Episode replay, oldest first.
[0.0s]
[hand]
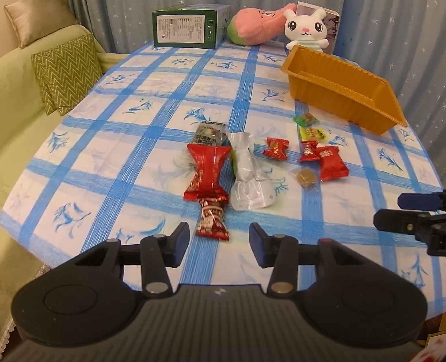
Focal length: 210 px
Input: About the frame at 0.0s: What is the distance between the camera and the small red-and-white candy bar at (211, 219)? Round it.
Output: about 21 centimetres
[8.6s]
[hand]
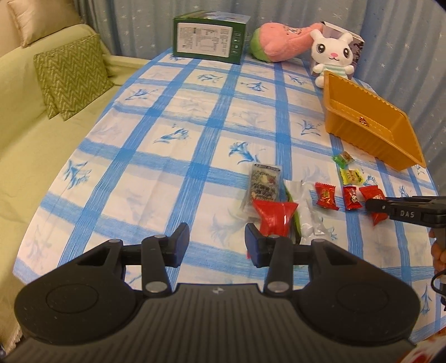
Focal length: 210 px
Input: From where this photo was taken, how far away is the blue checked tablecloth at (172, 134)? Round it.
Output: about 33 centimetres
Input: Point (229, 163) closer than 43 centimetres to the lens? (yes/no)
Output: yes
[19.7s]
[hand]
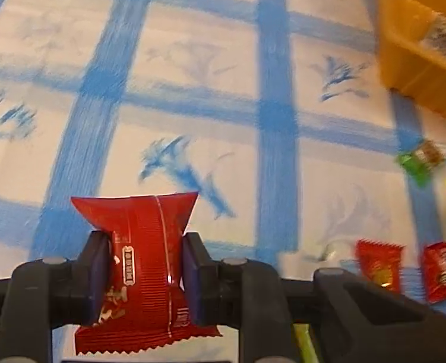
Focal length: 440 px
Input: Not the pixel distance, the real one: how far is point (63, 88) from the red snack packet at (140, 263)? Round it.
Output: about 18 centimetres
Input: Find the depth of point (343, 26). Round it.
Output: about 38 centimetres
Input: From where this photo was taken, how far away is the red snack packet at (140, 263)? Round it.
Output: about 14 centimetres
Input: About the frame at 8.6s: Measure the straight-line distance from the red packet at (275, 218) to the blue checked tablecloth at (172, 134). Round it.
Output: about 21 centimetres
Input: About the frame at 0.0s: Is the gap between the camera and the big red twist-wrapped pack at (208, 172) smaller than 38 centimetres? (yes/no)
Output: yes
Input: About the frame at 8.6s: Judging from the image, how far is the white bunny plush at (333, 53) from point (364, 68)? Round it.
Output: about 40 centimetres
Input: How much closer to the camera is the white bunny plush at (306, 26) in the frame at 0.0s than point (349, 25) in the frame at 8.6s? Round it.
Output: 7 centimetres
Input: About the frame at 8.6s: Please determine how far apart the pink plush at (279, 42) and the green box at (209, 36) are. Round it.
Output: about 20 centimetres
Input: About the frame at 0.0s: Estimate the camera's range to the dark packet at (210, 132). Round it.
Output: about 29 centimetres
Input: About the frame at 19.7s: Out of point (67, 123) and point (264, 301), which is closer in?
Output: point (264, 301)
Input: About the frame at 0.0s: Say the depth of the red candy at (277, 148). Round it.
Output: about 28 centimetres
